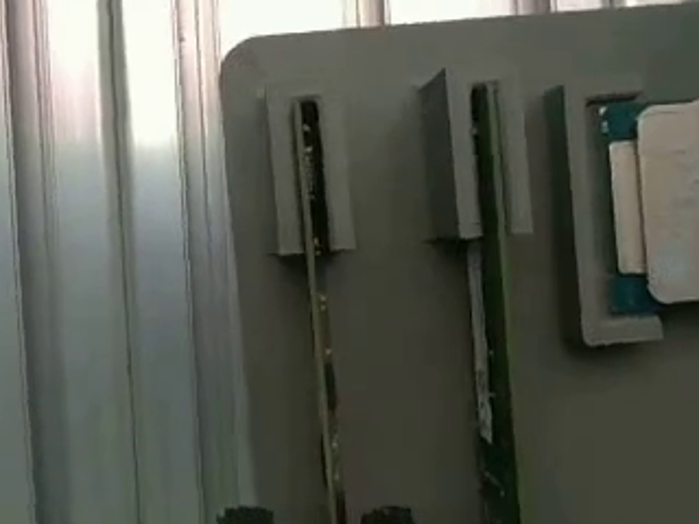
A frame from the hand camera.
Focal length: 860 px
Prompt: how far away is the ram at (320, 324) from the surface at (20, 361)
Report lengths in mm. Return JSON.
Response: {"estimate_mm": 74}

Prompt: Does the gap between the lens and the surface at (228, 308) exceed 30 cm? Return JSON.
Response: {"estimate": false}

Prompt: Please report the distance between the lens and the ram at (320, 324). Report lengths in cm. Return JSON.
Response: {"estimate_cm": 17.5}

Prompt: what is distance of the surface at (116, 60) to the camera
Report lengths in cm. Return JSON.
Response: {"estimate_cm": 19.8}

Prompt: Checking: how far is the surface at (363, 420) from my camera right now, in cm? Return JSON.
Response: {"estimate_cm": 19.6}

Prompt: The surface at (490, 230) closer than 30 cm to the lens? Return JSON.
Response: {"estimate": true}

